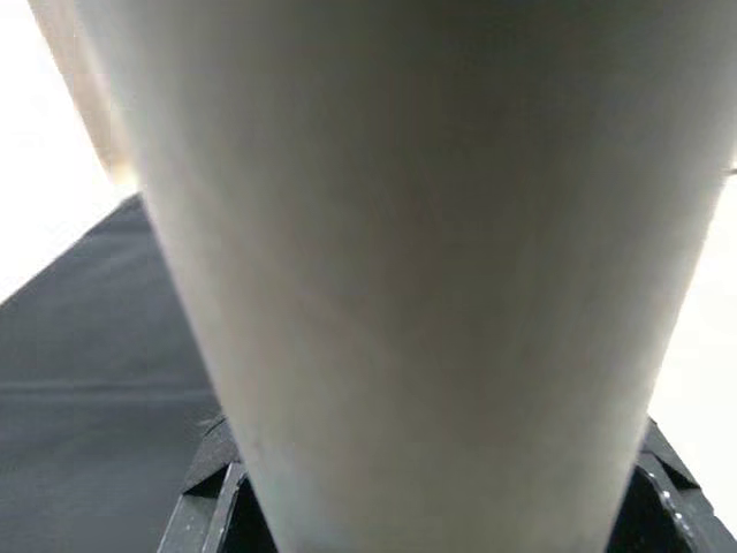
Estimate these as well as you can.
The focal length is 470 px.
Estimate the camera's range to point x=519, y=93. Answer in cm.
3.7 cm
Depth reading at point x=679, y=160? Answer in cm.
4.3 cm
Give the depth of point x=263, y=330 relative to the camera. Answer in cm.
5.0 cm
please estimate depth for point x=593, y=301
Answer in cm.
4.6 cm
How far is point x=317, y=164 away from point x=593, y=301? Answer in cm.
3.0 cm
I want to know how far point x=143, y=61 is from the camera. Answer in cm.
4.1 cm
Say the depth of point x=317, y=164. Answer in cm.
4.0 cm
How far away does point x=397, y=25 sit from the point where this was shot? Answer in cm.
3.5 cm
